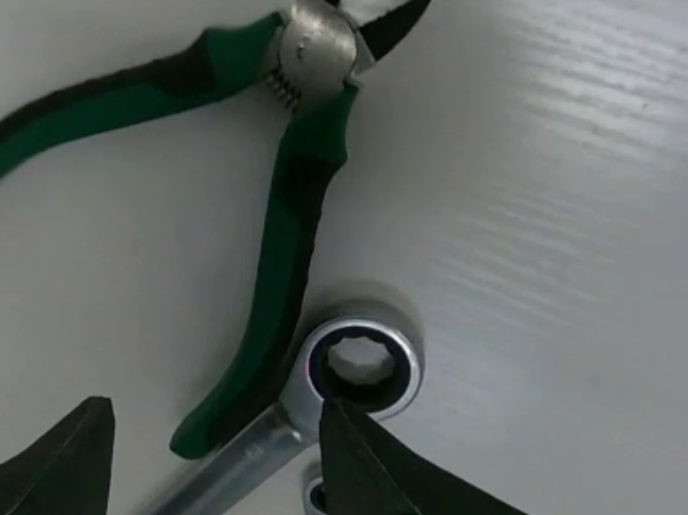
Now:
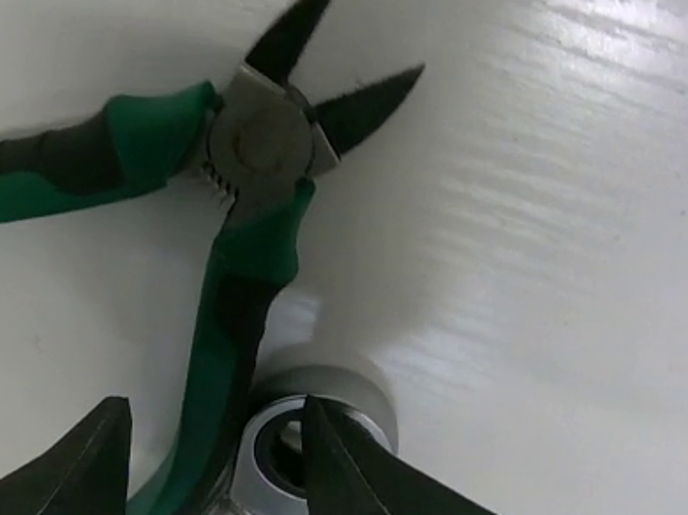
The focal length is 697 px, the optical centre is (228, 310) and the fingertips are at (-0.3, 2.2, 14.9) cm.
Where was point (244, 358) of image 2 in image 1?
[304, 240]
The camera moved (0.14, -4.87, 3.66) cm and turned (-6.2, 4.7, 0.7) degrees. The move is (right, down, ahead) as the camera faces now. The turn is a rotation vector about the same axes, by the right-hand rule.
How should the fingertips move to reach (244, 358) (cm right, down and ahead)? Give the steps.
In image 1: (304, 240)
Lens distortion: small
Without the rotation = (304, 240) rotated by (6.2, -4.7, -0.7) degrees = (246, 163)
Disparity in y = 163 - 358 = -195 px
Pixels from centre = 163 - 310 = -147 px
Depth = (focal length * move down - pixels from centre * move ahead) / disparity = (697 * (-4.87) - (-147) * 3.66) / (-195) = (-3394.39 - (-538.02)) / (-195) = -2856.37 / (-195) = 14.6 cm
Right of the camera = (x - centre x) * depth / focal length = (244 - 228) * 14.6 / 697 = 0.3 cm
Down from the camera = (y - centre y) * depth / focal length = (358 - 310) * 14.6 / 697 = 1.0 cm
Offset = (right, down, depth) - fingertips = (0.3, 1.0, 14.6) - (-0.3, 2.2, 14.9) = (0.6, -1.2, -0.3) cm
Would the fingertips close on that exact spot? maybe
